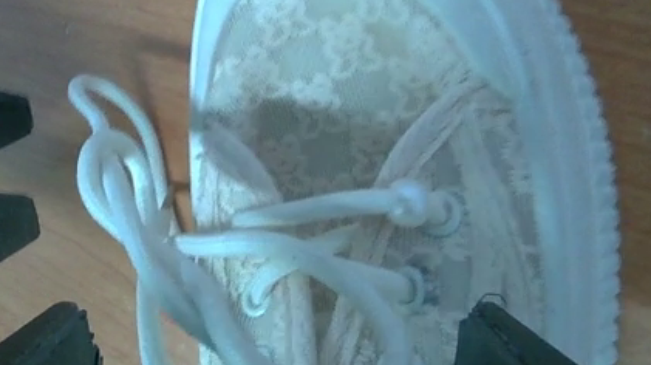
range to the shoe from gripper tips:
4.5 centimetres
